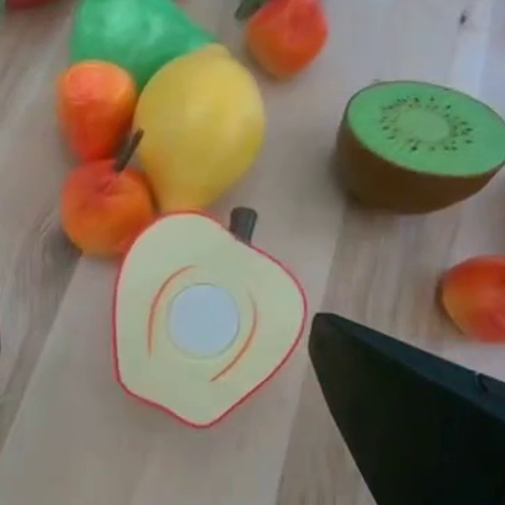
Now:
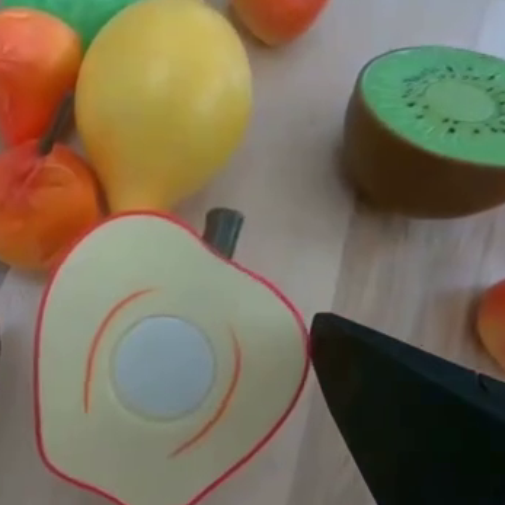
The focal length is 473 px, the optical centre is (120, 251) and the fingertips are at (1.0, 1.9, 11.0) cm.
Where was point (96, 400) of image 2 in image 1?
[156, 344]
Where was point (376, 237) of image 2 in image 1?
[364, 228]
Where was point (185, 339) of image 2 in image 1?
[218, 300]
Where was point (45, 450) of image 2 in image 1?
[122, 379]
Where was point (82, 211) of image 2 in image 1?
[140, 211]
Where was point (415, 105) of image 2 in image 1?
[388, 128]
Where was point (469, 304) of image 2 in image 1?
[436, 281]
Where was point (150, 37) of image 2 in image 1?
[188, 85]
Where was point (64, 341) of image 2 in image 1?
[133, 302]
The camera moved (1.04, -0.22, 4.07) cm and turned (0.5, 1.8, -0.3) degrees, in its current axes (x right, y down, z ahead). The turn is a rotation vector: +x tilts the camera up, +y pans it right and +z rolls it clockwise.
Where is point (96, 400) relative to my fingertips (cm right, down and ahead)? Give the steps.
Same point in image 1: (156, 344)
Lens distortion: small
Corrected for the turn = (156, 344) rotated by (-0.5, -1.8, 0.3) degrees = (141, 348)
Disparity in y = 348 − 400 = -52 px
Pixels from centre = 348 − 251 = 97 px
Depth = (focal length × move down − pixels from centre × move ahead) / disparity = (473 × (-0.22) − 97 × 4.07) / (-52) = (-104.06 − 394.79) / (-52) = -498.85 / (-52) = 9.6 cm
Right of the camera = (x − centre x) × depth / focal length = (96 − 120) × 9.6 / 473 = -0.5 cm
Down from the camera = (y − centre y) × depth / focal length = (400 − 251) × 9.6 / 473 = 3.0 cm
From the fingertips = (right, down, depth) − fingertips = (-0.5, 3.0, 9.6) − (1.0, 1.9, 11.0) = (-1.5, 1.1, -1.4) cm
Is that point where the fingertips would close? yes
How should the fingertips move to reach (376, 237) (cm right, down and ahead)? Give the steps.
Same point in image 1: (364, 228)
Lens distortion: small
Corrected for the turn = (364, 228) rotated by (-0.5, -1.8, 0.3) degrees = (345, 234)
Disparity in x = 345 − 376 = -31 px
Pixels from centre = 345 − 120 = 225 px
Depth = (focal length × move right − pixels from centre × move ahead) / disparity = (473 × 1.04 − 225 × 4.07) / (-31) = (491.92 − 915.75) / (-31) = -423.83 / (-31) = 13.7 cm
Right of the camera = (x − centre x) × depth / focal length = (376 − 120) × 13.7 / 473 = 7.4 cm
Down from the camera = (y − centre y) × depth / focal length = (237 − 251) × 13.7 / 473 = -0.4 cm
From the fingertips = (right, down, depth) − fingertips = (7.4, -0.4, 13.7) − (1.0, 1.9, 11.0) = (6.4, -2.3, 2.7) cm
Is that point where the fingertips would close? no
